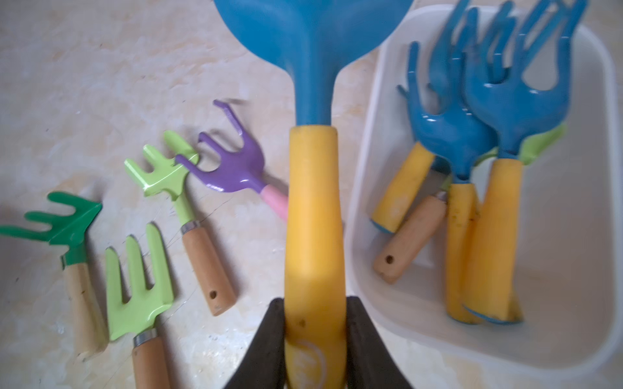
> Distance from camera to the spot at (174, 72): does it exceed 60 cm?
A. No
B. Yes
A.
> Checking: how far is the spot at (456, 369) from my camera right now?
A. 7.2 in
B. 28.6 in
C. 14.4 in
A.
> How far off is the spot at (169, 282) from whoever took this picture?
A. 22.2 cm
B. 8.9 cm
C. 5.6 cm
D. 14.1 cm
A.
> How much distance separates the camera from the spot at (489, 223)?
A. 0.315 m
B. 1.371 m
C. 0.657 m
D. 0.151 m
D.
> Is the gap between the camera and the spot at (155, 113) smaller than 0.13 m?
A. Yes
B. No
B.
